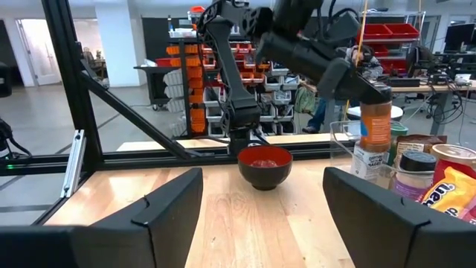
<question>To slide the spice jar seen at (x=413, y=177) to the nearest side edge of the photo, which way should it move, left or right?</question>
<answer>Right.</answer>
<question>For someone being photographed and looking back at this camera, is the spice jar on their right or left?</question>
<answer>Left.</answer>
